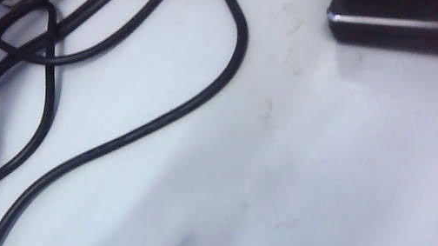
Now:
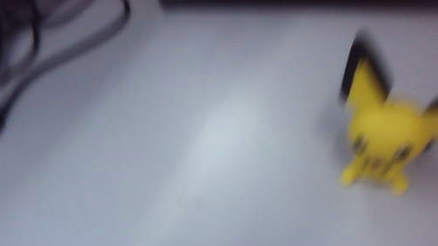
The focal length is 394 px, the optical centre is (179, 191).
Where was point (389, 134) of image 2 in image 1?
out of view
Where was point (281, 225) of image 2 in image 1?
out of view
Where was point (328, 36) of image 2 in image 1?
out of view
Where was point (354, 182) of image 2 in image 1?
out of view
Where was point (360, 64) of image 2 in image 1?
out of view
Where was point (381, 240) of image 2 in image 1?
out of view
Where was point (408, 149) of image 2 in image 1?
out of view
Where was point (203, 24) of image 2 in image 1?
out of view
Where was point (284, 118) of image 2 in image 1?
out of view
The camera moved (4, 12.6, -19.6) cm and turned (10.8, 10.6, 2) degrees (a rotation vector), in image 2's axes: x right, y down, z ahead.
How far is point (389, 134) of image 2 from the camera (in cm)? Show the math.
In image 1: out of view, so can't triangulate
Depth ≈ 17.0 cm
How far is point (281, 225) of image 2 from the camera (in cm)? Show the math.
In image 1: out of view, so can't triangulate
Depth ≈ 21.5 cm
